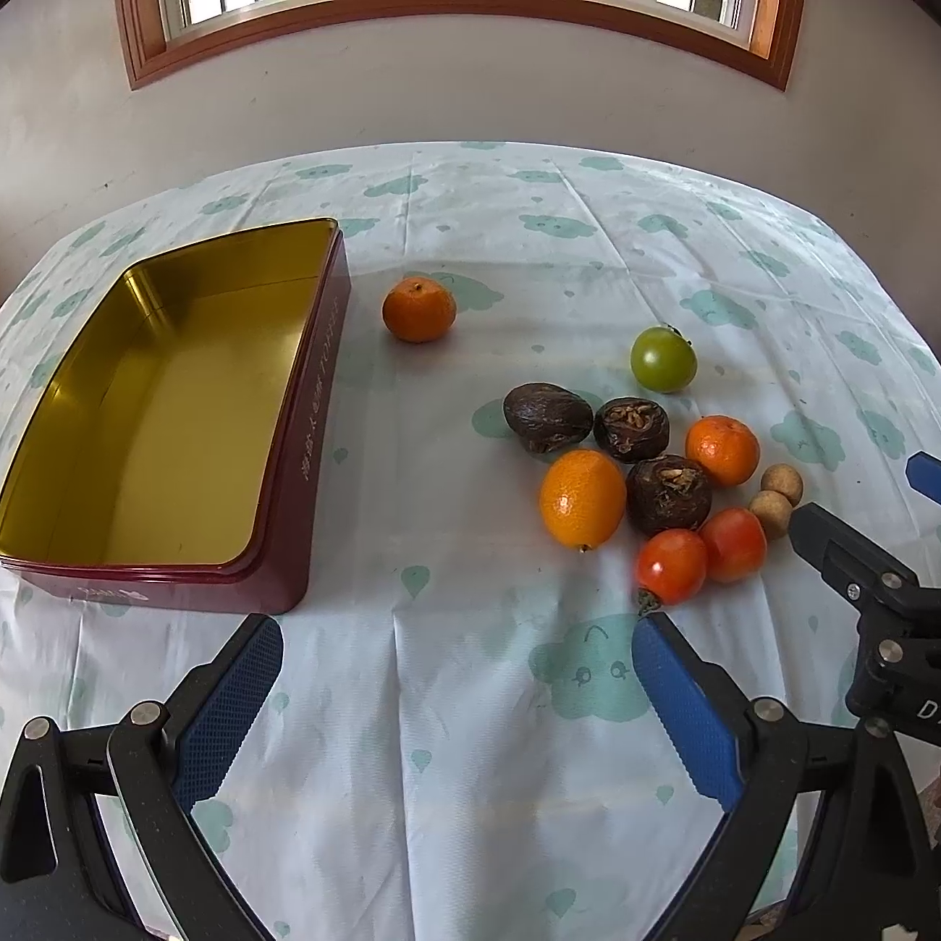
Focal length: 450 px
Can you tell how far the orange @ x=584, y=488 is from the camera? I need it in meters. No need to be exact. Close to 0.16 m.
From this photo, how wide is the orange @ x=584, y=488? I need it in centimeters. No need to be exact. 3 cm
